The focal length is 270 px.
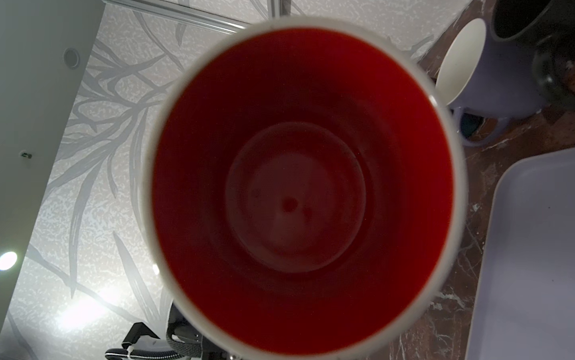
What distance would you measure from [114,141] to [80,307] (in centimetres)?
45.0

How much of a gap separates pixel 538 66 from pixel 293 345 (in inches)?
10.03

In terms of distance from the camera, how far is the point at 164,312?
763 mm

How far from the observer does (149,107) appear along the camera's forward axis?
2.655 ft

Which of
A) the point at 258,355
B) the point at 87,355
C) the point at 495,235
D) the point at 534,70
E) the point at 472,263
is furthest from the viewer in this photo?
the point at 87,355

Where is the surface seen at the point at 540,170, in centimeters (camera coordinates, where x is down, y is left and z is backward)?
(-0.9, -24.8, -26.0)

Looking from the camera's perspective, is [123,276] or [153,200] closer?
[153,200]

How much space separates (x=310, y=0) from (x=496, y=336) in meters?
0.683

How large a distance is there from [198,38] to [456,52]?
0.735m

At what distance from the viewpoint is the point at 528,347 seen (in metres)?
0.230

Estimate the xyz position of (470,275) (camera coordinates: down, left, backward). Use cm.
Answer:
(10.8, -22.4, -32.5)

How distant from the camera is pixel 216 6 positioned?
2.492ft

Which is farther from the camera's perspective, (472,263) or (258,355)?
(472,263)

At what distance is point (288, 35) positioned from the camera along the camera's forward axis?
74mm

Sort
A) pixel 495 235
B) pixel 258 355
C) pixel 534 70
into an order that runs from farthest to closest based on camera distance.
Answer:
pixel 495 235, pixel 534 70, pixel 258 355

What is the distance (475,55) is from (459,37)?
0.091 feet

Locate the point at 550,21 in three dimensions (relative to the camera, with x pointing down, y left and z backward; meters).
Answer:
(-0.102, -0.182, -0.184)

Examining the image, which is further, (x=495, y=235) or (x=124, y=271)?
(x=124, y=271)

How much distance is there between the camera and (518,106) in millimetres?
281

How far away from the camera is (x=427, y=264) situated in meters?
0.069

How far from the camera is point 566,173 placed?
235 mm

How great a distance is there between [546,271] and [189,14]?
36.98 inches

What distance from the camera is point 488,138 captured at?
30.2 centimetres
